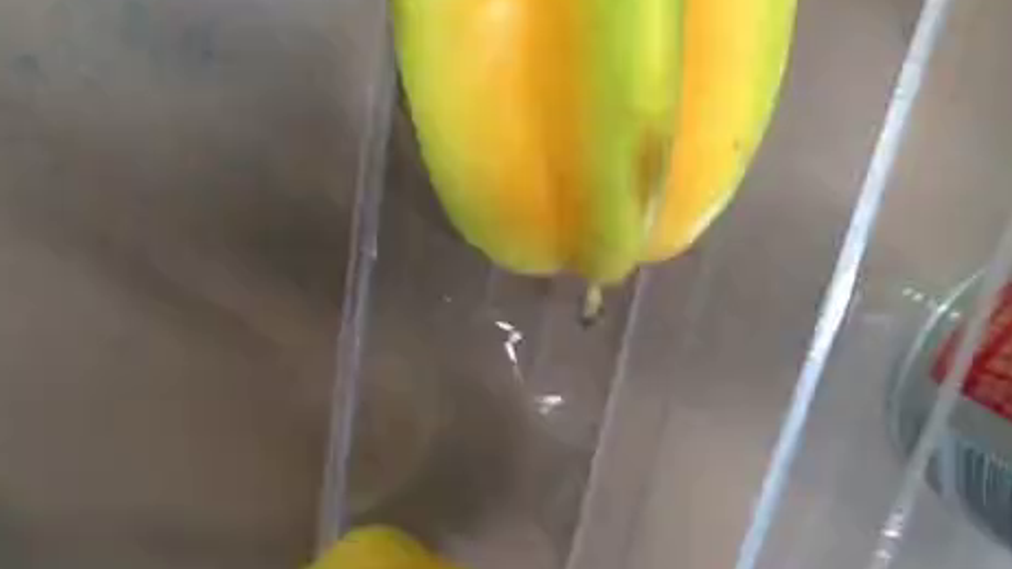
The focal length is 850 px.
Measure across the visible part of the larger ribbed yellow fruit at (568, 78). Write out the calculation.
Physical size: about 6.8 cm
Edge pixels: (401, 78), (783, 78)
Size in the image = 783 - 401 = 382 px
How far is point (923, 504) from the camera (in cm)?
25.6
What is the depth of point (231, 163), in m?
0.19
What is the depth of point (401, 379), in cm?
21.5
